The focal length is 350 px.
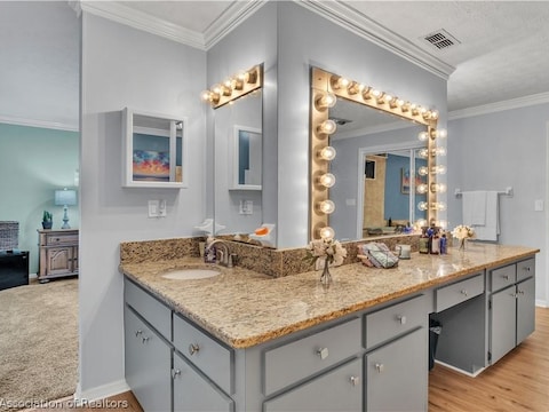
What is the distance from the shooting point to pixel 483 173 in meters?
4.40

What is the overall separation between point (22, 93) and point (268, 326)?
15.4ft

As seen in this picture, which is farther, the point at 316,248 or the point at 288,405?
the point at 316,248

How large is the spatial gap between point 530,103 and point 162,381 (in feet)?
15.4

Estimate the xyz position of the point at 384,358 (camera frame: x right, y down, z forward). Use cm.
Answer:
(51, 70, 156)

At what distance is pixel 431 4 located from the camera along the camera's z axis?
2.14 m

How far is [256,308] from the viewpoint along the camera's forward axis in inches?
54.8

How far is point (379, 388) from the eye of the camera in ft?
5.06

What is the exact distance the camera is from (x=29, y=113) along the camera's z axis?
5417mm

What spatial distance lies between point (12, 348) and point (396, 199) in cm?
341

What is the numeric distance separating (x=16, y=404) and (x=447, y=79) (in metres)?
4.14

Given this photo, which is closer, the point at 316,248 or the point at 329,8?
the point at 316,248

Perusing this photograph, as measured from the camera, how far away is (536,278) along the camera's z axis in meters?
3.95

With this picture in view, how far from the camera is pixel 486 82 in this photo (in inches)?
138

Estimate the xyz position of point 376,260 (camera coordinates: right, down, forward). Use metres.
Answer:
(0.64, 0.34, 2.14)

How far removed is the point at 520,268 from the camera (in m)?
2.67

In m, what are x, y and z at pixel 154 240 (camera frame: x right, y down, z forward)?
(-0.82, 0.24, 2.48)

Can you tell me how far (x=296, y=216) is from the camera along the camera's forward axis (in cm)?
210

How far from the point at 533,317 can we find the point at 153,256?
318cm

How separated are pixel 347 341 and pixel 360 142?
1.49m

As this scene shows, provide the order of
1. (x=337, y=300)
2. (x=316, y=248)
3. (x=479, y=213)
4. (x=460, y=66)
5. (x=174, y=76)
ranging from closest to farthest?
(x=337, y=300)
(x=316, y=248)
(x=174, y=76)
(x=460, y=66)
(x=479, y=213)

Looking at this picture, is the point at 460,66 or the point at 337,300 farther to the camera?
the point at 460,66

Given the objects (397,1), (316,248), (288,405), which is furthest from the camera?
(397,1)
